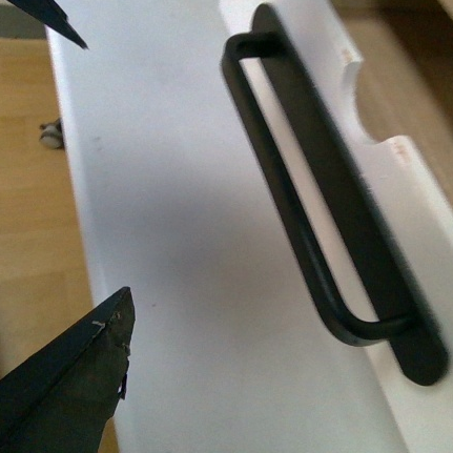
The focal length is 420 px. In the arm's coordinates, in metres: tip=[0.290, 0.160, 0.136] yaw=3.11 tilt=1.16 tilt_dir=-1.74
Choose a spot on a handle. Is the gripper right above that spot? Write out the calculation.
Handle: pixel (323, 191)
Going straight down, the gripper lands at: (175, 421)
Gap right in the picture ~ 0.036 m
Gap up in the picture ~ 0.078 m
Picture right, in the arm's axes = (cos(yaw), sin(yaw)) = (cos(3.11), sin(3.11)) = (-1.000, 0.032)
Picture up, in the arm's axes = (-sin(yaw), cos(yaw)) = (-0.032, -1.000)
Move = gap right * picture right + gap up * picture up = 0.036 * (-1.000, 0.032) + 0.078 * (-0.032, -1.000) = (-0.038, -0.077) m
New position = tip + move = (0.290, 0.160) + (-0.038, -0.077) = (0.252, 0.083) m
Length of the move = sqrt((-0.038)**2 + (-0.077)**2) = 0.086 m
Lined up (within 0.02 m)? 0.086 >= 0.02, so no
